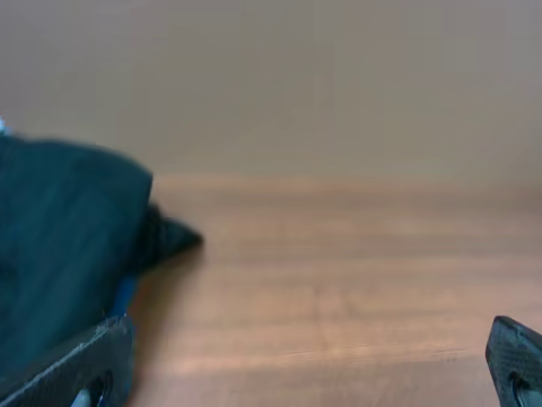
- Find the distance between the black garment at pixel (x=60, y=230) and the camera. A rough figure will do.
- 29 cm
- Tell me the sideways offset of the black garment relative to the end effector. A rough figure will do.
- 20 cm to the left
